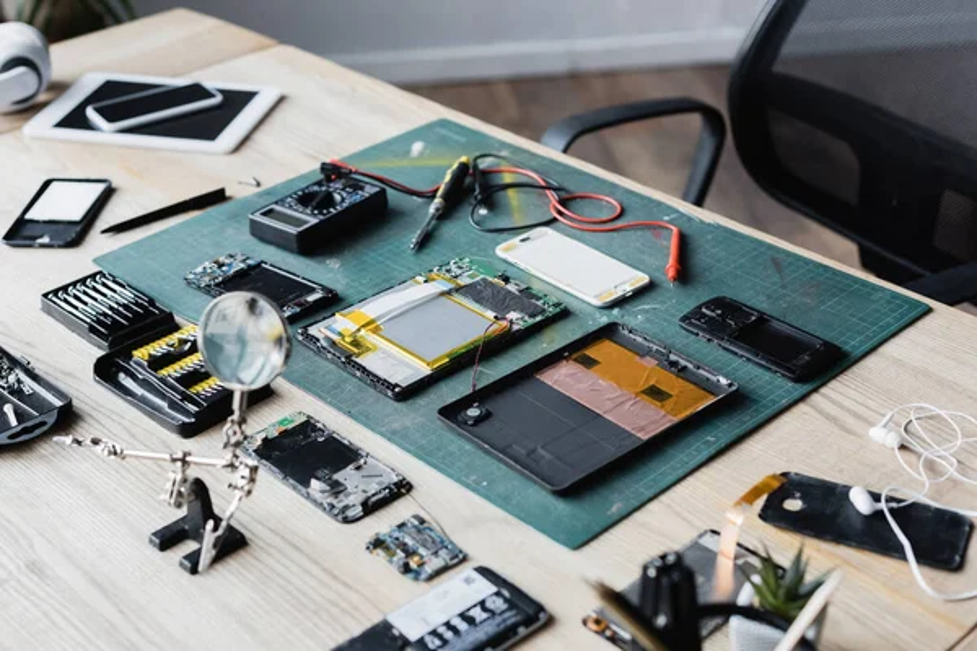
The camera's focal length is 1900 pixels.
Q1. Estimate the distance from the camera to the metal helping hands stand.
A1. approximately 4.3 feet

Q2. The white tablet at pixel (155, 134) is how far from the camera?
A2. approximately 6.5 feet

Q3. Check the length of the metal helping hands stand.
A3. approximately 0.6 feet

